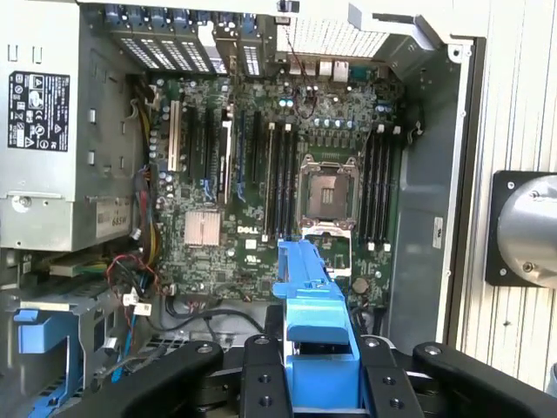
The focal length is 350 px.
the motherboard located at [287, 174] depth (from camera) ... 17.4 in.
point [139, 298] ↔ the motherboard located at [287, 174] distance ... 9.1 in.
camera depth of point [477, 116] ... 11.7 in.
point [251, 219] distance from viewpoint ... 17.6 in.
point [536, 302] depth value ... 19.4 in.
